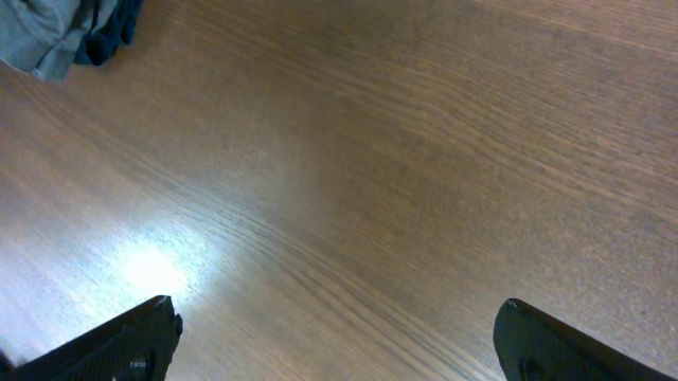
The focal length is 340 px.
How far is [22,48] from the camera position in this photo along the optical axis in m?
0.333

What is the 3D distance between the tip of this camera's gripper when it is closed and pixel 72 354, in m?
0.058

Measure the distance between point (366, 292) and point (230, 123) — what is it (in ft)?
0.673

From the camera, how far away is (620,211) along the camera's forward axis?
0.224m

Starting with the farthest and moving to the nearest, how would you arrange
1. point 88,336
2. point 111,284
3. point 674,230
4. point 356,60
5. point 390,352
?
1. point 111,284
2. point 356,60
3. point 390,352
4. point 674,230
5. point 88,336

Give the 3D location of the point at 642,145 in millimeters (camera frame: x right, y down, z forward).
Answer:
(200, -29, 222)

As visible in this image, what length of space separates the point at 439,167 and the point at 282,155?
5.47 inches

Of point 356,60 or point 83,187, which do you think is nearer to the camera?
point 356,60

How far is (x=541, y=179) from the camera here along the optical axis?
241mm

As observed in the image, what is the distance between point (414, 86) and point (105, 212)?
1.207 feet

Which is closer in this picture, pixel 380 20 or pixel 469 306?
pixel 469 306

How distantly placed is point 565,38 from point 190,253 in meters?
0.370

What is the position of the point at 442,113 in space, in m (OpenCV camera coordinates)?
(0.083, -0.059, 0.267)

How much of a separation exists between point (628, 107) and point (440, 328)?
0.657ft

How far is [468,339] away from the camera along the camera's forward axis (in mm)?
253

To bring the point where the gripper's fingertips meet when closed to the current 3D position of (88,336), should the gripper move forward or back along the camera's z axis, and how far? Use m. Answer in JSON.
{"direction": "back", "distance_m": 0.027}

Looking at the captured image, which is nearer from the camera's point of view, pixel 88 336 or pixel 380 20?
pixel 88 336

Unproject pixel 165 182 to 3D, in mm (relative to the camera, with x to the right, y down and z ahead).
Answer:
(-181, -7, 364)

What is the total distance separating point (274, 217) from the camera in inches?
12.41

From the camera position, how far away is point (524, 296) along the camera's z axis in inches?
9.51

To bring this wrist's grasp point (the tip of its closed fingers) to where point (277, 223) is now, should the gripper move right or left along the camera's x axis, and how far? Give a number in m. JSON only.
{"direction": "left", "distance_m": 0.054}

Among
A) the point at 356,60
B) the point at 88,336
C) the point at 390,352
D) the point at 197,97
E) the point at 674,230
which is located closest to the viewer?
the point at 88,336

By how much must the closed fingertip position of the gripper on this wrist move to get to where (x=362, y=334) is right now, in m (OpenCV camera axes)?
(0.022, 0.085, 0.186)

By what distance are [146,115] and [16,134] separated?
9.47 inches

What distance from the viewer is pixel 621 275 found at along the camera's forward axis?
0.222 meters

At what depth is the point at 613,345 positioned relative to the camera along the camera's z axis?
222 mm

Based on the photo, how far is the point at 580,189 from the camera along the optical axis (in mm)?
233
